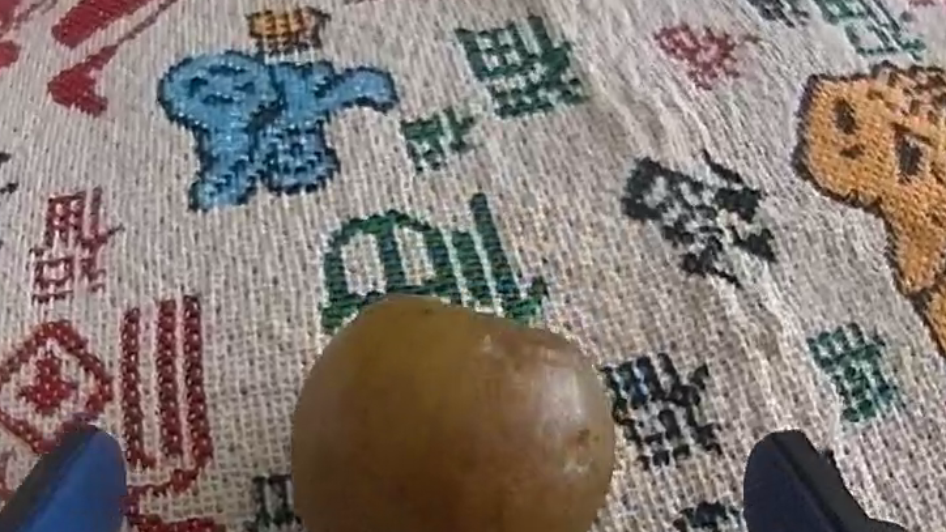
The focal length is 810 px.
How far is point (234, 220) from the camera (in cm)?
17.9
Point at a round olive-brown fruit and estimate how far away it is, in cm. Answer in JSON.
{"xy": [451, 433], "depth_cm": 9.9}
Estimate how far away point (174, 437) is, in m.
0.146
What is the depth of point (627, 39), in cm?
21.4
